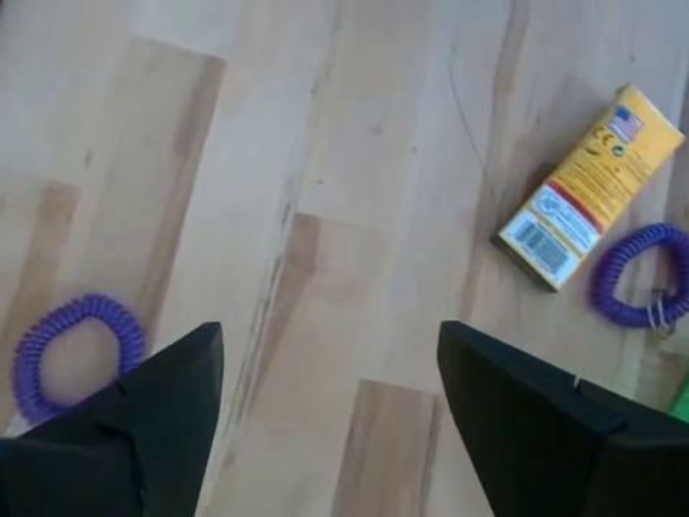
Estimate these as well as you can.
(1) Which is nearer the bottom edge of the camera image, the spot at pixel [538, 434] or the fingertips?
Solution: The spot at pixel [538, 434]
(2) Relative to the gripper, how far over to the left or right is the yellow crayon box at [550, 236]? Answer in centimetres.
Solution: 10.0 centimetres right
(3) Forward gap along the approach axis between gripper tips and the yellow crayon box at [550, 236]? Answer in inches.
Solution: Around 3.8 inches
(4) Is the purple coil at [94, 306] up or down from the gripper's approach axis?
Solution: Down
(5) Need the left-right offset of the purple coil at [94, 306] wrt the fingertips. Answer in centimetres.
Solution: 9.0 centimetres left
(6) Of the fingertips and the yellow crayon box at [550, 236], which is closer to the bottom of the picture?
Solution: The fingertips
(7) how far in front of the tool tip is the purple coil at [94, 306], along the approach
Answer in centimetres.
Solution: Around 6.8 centimetres
